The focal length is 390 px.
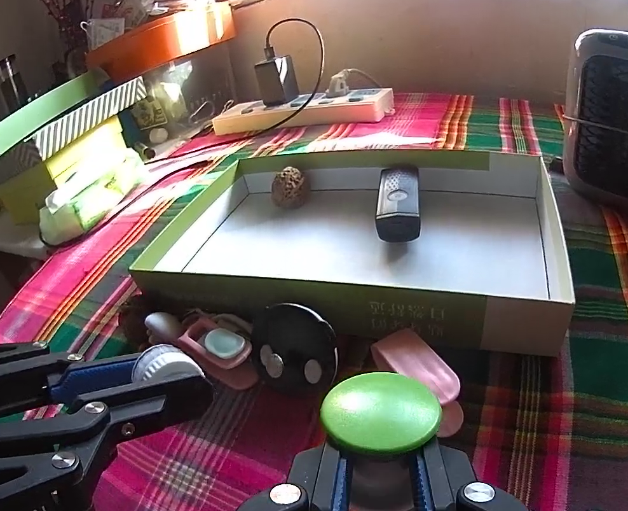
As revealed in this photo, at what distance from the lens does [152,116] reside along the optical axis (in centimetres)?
63.7

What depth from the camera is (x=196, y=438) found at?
161 millimetres

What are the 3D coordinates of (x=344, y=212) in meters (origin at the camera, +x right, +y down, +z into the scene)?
(0.021, -0.030, 0.278)

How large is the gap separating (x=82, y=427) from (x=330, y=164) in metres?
0.248

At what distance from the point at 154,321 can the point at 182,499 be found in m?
0.094

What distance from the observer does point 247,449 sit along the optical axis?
151mm

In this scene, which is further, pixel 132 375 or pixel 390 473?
pixel 132 375

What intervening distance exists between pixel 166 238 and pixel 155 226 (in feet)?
0.364

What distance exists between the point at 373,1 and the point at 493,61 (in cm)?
21.1

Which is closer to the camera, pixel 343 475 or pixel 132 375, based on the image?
pixel 343 475

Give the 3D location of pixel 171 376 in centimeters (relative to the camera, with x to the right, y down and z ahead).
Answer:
(-5.2, 4.1, 12.9)

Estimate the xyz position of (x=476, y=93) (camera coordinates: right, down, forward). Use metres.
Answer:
(0.240, -0.262, 0.539)

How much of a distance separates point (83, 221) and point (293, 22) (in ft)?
1.557

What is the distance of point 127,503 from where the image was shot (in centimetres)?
13.9

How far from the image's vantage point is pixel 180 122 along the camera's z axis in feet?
2.068

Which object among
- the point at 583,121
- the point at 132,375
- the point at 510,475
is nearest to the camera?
the point at 510,475

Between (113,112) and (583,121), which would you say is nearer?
(583,121)

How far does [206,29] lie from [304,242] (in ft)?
1.706

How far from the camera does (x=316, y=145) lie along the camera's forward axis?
1.319ft

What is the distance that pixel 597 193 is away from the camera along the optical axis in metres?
0.226

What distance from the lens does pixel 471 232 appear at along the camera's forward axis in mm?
230

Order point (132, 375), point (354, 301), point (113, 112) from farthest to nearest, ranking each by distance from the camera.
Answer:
point (113, 112) → point (354, 301) → point (132, 375)

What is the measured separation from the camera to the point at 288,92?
506mm
